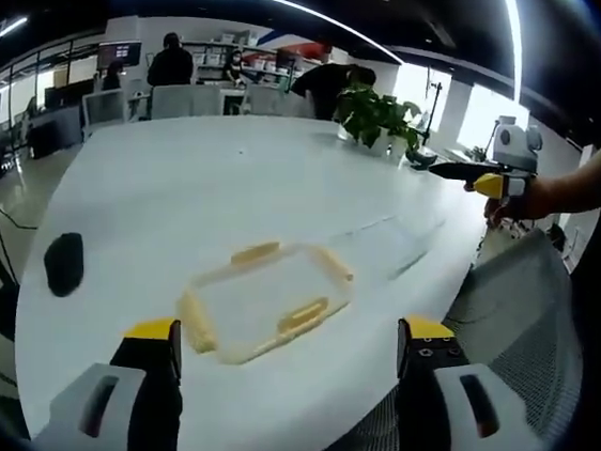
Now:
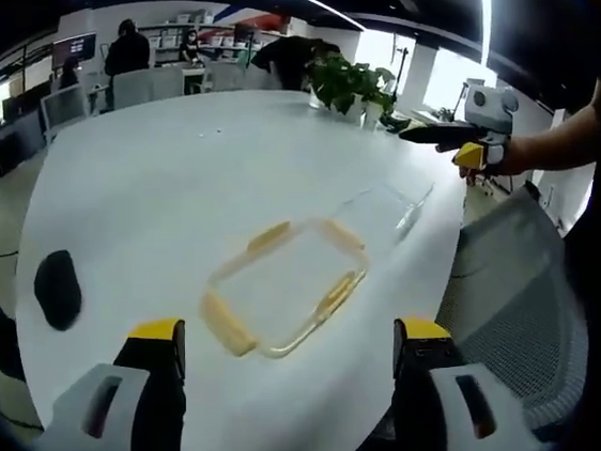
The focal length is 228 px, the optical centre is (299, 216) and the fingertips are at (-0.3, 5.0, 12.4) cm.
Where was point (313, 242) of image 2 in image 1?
[301, 265]
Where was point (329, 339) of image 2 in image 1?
[288, 358]
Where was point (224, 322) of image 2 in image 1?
[194, 321]
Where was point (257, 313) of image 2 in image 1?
[226, 320]
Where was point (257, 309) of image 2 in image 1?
[227, 317]
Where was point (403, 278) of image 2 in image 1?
[386, 314]
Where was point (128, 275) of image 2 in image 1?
[128, 266]
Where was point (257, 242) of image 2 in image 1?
[241, 256]
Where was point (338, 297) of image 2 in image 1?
[306, 320]
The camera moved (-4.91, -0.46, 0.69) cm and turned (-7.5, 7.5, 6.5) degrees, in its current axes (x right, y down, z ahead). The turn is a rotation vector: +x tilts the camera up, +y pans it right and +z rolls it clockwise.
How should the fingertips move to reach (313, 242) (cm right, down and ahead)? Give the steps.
In image 1: (301, 265)
Lens distortion: small
With the camera's turn undone = (301, 265) rotated by (7.5, -7.5, -6.5) degrees = (275, 236)
Disparity in x = 275 - 313 = -38 px
Pixels from centre = 275 - 299 = -24 px
Depth = (focal length * move right - pixels from centre * move ahead) / disparity = (228 * (-4.91) - (-24) * 0.69) / (-38) = (-1119.48 - (-16.56)) / (-38) = -1102.92 / (-38) = 29.0 cm
Right of the camera: about 1.9 cm
Down from the camera: about 3.2 cm
Offset = (right, down, depth) - fingertips = (1.9, 3.2, 29.0) - (-0.3, 5.0, 12.4) = (2.2, -1.8, 16.6) cm
Between the fingers? no
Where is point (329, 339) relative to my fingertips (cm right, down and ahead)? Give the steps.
In image 1: (288, 358)
Lens distortion: large, but it mostly cancels out here
With the camera's turn undone = (288, 358) rotated by (7.5, -7.5, -6.5) degrees = (273, 323)
Disparity in x = 273 - 329 = -56 px
Pixels from centre = 273 - 299 = -26 px
Depth = (focal length * move right - pixels from centre * move ahead) / disparity = (228 * (-4.91) - (-26) * 0.69) / (-56) = (-1119.48 - (-17.94)) / (-56) = -1101.54 / (-56) = 19.7 cm
Right of the camera: about 3.0 cm
Down from the camera: about 11.9 cm
Offset = (right, down, depth) - fingertips = (3.0, 11.9, 19.7) - (-0.3, 5.0, 12.4) = (3.3, 6.9, 7.3) cm
Between the fingers? no
